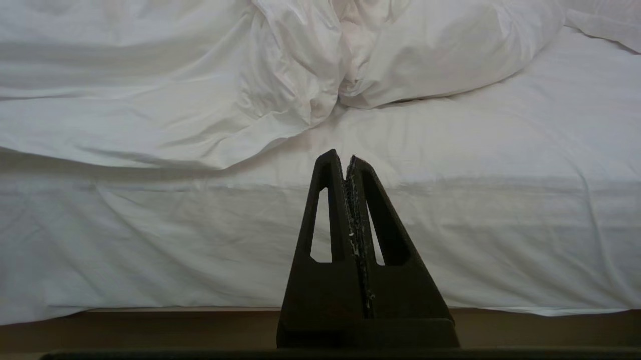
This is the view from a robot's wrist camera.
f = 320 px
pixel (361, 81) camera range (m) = 0.427
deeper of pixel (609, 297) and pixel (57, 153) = pixel (609, 297)
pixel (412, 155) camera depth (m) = 0.389
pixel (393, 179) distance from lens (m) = 0.377
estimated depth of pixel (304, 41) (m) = 0.371
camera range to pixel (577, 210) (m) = 0.382
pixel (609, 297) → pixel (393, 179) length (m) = 0.380
